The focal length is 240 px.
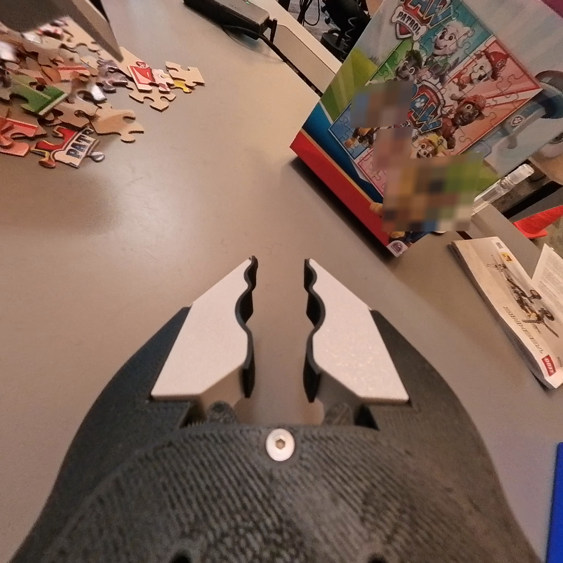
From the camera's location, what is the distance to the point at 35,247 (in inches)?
6.14

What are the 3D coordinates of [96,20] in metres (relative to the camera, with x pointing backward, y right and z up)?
(-0.187, -0.146, 0.207)

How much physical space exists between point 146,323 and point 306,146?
0.802ft

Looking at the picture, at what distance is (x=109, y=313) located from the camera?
0.154m

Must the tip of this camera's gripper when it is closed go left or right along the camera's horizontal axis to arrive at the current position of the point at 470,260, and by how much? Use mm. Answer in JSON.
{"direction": "right", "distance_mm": 258}

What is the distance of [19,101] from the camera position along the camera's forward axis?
19.6cm

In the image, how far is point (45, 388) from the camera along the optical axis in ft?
0.421

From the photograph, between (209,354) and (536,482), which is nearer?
(209,354)

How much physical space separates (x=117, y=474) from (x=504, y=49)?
31.7 cm

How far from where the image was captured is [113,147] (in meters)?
0.213

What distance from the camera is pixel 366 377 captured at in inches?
2.67

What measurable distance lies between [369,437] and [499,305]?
35.9 centimetres

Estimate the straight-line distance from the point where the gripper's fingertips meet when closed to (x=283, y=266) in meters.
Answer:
0.067

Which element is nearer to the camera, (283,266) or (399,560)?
(399,560)

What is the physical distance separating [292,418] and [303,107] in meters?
0.418

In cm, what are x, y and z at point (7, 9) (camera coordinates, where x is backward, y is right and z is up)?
(-16.8, -19.5, 19.3)

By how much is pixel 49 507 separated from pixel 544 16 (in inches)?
13.36

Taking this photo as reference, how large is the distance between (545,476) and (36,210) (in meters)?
0.472

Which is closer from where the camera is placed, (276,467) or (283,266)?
(276,467)

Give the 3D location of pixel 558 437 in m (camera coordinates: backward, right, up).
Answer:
(-0.241, 0.282, -0.159)

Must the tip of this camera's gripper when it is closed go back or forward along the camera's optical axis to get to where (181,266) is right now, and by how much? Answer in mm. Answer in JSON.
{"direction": "forward", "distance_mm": 33}

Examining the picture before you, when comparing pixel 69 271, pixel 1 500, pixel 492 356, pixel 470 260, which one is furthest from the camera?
pixel 470 260

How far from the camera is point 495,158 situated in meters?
0.195

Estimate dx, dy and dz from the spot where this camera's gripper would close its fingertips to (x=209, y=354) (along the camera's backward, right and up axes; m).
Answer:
(0.078, -0.023, -0.037)

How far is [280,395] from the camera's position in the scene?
168 mm

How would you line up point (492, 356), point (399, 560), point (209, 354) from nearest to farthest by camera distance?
1. point (399, 560)
2. point (209, 354)
3. point (492, 356)

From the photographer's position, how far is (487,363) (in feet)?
0.832
